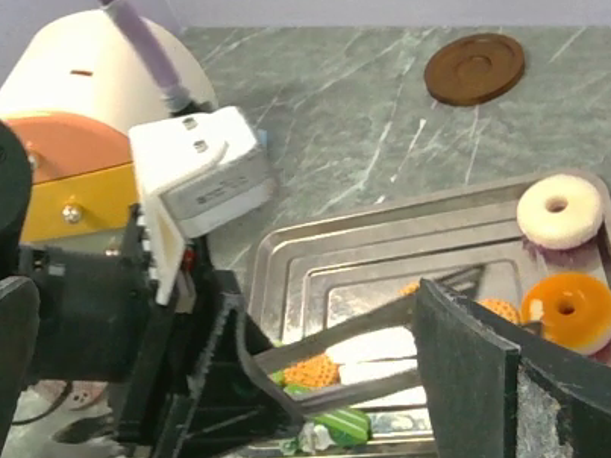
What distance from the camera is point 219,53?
100.7 cm

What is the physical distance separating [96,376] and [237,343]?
62 millimetres

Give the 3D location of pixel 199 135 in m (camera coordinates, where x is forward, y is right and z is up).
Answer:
(0.242, -0.040, 0.035)

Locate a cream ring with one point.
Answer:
(558, 213)

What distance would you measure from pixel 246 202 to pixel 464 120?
0.53m

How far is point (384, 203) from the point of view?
692 millimetres

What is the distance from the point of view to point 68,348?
0.838 feet

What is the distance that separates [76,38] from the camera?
64.7cm

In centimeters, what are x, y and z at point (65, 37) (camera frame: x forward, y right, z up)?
(65.1, -24.7, 19.7)

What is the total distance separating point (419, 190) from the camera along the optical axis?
692 millimetres

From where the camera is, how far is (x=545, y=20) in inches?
30.57

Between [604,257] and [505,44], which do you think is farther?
[505,44]

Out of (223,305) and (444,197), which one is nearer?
(223,305)

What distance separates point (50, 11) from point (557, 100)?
0.69 meters

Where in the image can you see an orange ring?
[567,313]

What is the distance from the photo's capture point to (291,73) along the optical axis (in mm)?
904

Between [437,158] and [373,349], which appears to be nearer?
[373,349]

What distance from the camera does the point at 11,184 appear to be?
19.8 centimetres

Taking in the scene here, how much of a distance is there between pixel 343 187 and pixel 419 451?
12.09 inches
